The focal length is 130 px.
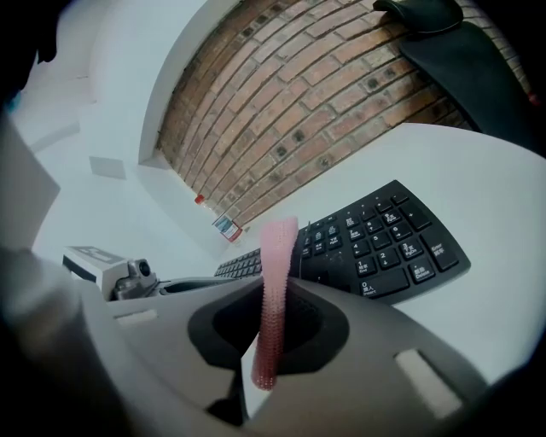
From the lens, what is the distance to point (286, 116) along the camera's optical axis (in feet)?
1.145

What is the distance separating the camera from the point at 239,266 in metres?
0.250

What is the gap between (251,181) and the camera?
51.9 centimetres

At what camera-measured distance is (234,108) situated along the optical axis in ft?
1.213

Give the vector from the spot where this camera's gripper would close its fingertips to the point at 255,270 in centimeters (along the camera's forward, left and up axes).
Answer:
(9.3, 2.4, -4.0)

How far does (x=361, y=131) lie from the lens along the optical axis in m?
0.305

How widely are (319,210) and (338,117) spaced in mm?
304

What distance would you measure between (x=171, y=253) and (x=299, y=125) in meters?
0.744

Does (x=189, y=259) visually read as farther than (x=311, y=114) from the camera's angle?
Yes

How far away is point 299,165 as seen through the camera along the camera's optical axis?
42.7 centimetres

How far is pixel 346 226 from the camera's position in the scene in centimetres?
13.0

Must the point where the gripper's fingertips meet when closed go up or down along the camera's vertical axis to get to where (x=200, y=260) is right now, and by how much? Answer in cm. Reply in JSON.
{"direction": "down", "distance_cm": 17.8}

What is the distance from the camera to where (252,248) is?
35.4 cm

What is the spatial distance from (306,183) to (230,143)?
0.334 metres

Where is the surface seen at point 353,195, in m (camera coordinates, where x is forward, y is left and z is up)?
(0.205, -0.141, 0.035)

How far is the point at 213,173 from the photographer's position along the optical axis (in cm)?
55.1

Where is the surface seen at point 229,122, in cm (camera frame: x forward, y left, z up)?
(40.2, 16.5, 34.3)

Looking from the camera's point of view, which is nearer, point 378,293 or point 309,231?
point 378,293

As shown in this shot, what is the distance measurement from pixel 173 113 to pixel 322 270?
809 mm

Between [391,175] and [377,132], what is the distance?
26.1cm

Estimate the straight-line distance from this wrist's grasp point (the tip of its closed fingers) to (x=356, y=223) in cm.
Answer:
10.5

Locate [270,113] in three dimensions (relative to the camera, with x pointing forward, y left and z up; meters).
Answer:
(0.354, 0.011, 0.331)

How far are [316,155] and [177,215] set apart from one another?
2.256 ft

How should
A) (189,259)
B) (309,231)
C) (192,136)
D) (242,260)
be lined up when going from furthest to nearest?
(189,259)
(192,136)
(242,260)
(309,231)

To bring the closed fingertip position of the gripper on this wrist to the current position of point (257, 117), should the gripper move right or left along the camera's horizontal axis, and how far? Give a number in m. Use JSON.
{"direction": "left", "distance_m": 0.051}

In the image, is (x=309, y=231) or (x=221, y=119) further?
(x=221, y=119)

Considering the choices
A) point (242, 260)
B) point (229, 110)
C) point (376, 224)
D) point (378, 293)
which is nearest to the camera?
point (378, 293)
